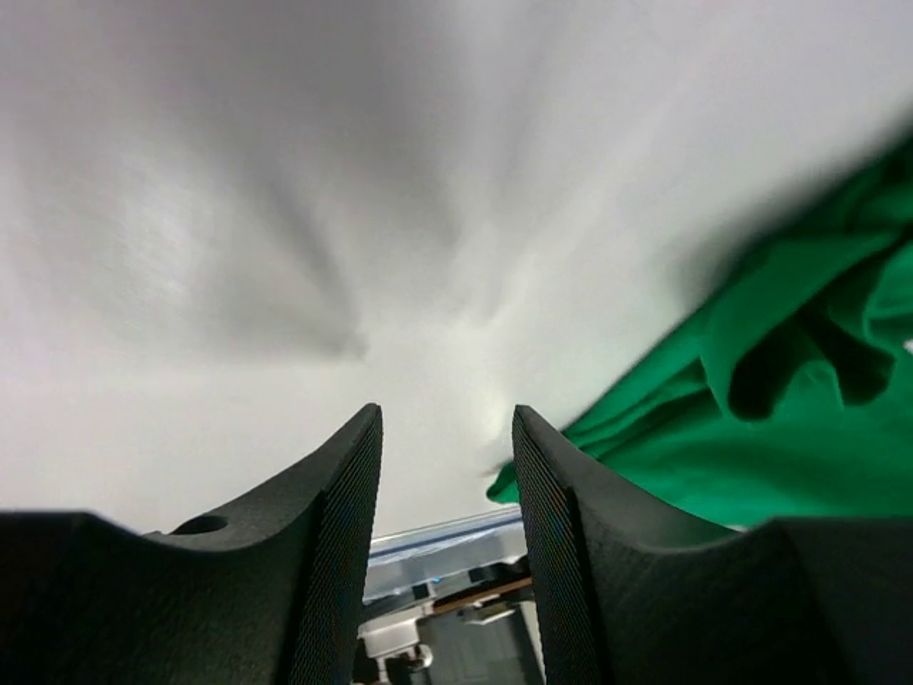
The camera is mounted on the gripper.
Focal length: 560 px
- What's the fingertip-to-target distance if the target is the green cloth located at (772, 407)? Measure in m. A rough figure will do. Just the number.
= 0.10
